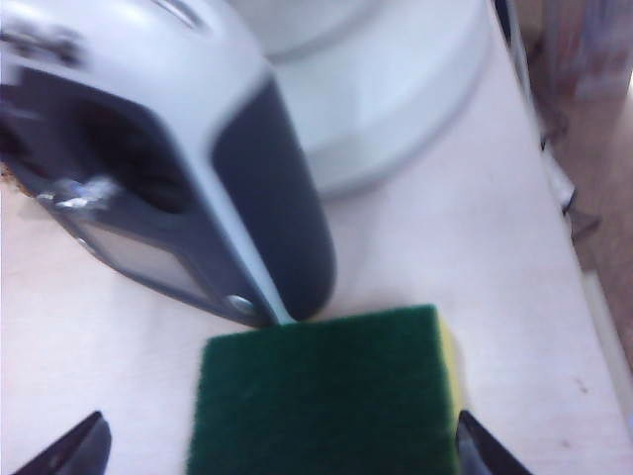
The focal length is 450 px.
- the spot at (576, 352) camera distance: 174 mm
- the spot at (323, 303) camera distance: 192 mm
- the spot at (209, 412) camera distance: 185 mm
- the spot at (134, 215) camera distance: 173 mm
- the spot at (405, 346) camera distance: 169 mm
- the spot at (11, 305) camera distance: 317 mm
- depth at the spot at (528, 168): 222 mm
